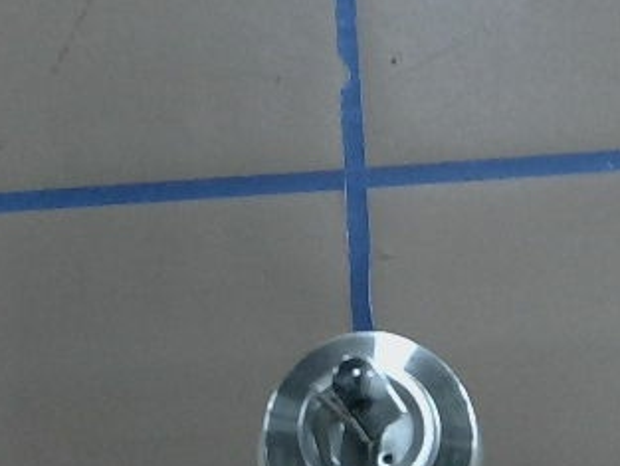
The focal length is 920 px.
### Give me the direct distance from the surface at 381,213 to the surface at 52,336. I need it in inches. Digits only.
6.1

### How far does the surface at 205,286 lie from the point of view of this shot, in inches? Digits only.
16.0

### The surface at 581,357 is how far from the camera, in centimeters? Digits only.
38.4

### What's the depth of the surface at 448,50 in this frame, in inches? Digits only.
17.2

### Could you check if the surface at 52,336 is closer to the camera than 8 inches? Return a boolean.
False

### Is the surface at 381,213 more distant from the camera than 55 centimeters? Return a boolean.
False

